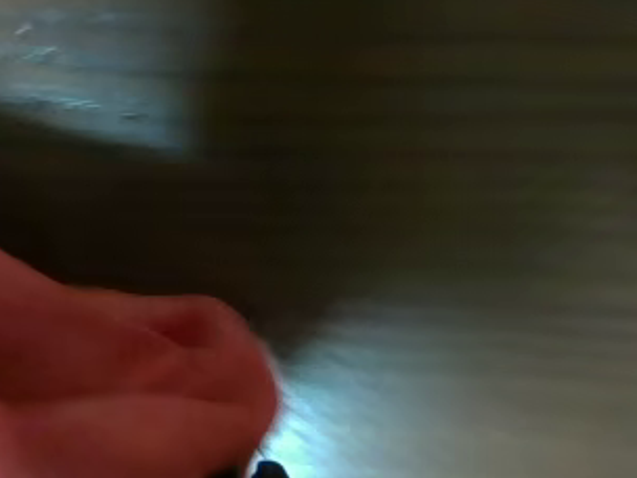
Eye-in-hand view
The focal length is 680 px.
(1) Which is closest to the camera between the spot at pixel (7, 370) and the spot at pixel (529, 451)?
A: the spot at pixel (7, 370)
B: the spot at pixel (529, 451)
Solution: A: the spot at pixel (7, 370)
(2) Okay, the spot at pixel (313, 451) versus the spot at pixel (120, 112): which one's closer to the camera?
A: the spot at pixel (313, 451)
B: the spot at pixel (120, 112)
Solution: B: the spot at pixel (120, 112)
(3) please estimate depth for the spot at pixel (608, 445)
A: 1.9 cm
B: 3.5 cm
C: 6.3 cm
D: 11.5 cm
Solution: D: 11.5 cm
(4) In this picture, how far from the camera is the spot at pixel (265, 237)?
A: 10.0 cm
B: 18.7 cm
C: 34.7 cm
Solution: A: 10.0 cm
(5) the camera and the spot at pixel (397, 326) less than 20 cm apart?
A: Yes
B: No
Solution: A: Yes
